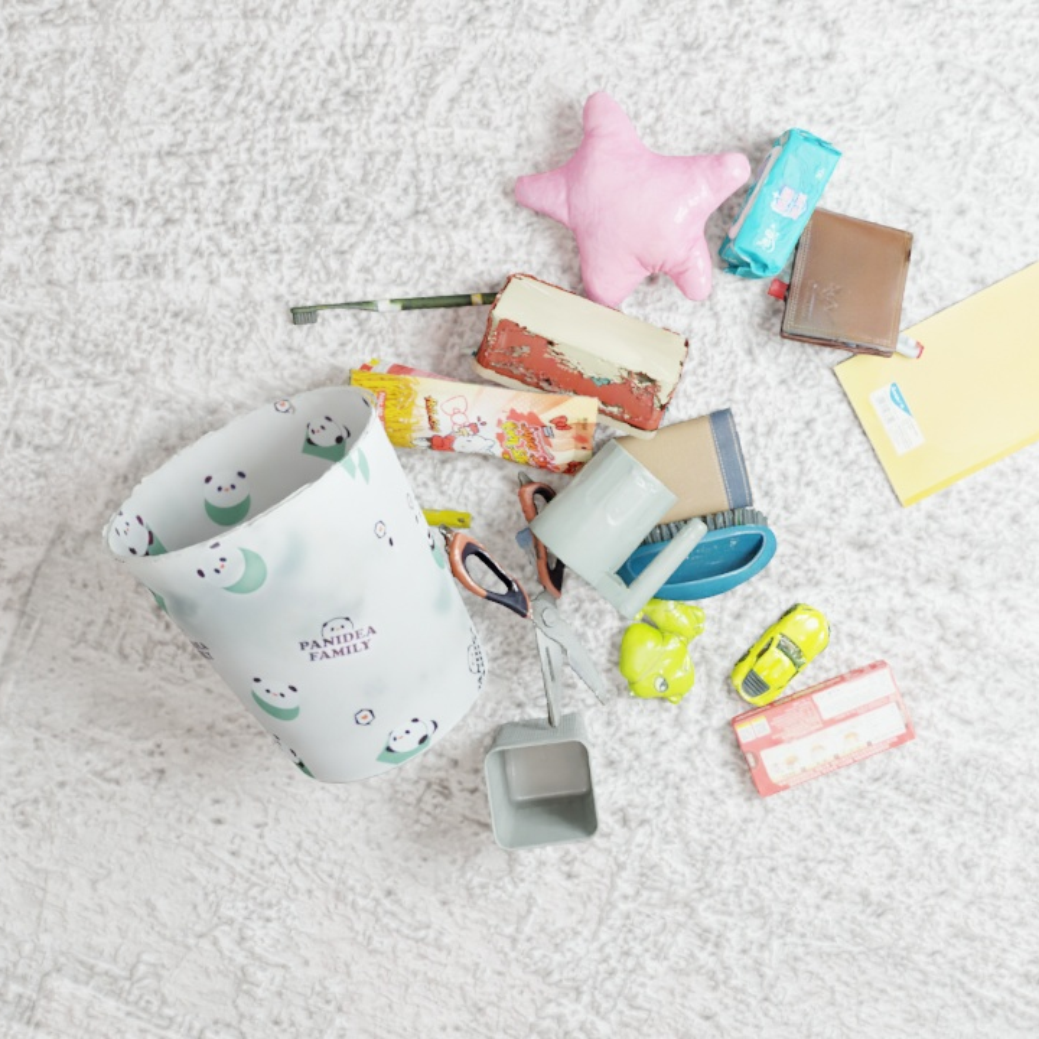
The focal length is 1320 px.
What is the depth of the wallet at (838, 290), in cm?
114.0
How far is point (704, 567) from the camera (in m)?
1.126
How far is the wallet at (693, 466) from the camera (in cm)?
117.1
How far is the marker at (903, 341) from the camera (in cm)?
115.8
